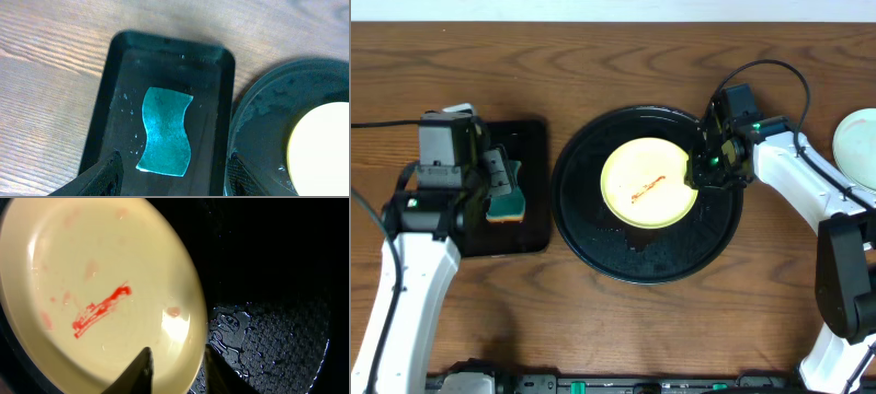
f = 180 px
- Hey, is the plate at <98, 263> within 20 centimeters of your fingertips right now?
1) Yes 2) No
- 1) Yes
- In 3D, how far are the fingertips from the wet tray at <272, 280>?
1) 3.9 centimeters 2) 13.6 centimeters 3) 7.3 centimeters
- 3) 7.3 centimeters
